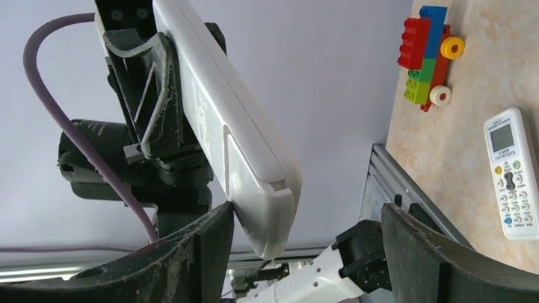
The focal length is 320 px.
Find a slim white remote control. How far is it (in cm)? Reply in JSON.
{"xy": [508, 139], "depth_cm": 32.4}
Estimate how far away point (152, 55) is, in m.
0.167
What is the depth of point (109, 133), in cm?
27.2
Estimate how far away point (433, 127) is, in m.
0.496
